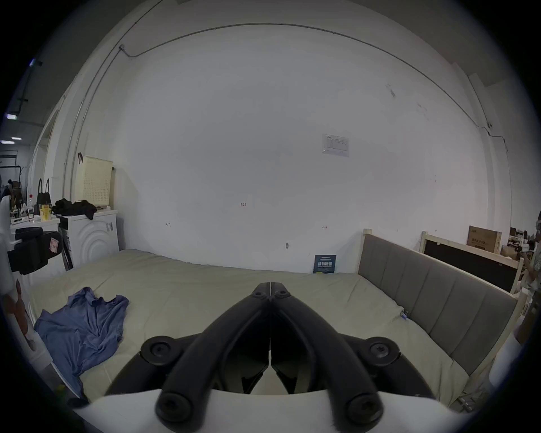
Input: Between the surface at x=163, y=101 and the surface at x=224, y=102, how far is it?
Output: 68.2 cm
Input: Is the surface at x=297, y=203 at less than 70 cm from the camera?
Output: No
Input: From this vantage point, how far off is the surface at x=313, y=231?
Output: 115.5 cm
Input: If you measured straight from the surface at x=313, y=231 to the surface at x=318, y=92 with a ruler, what would you get?
Output: 117.1 cm
Input: Find the real distance, not the image one, between the surface at x=256, y=130 and the surface at x=297, y=203.
Output: 63.7 cm
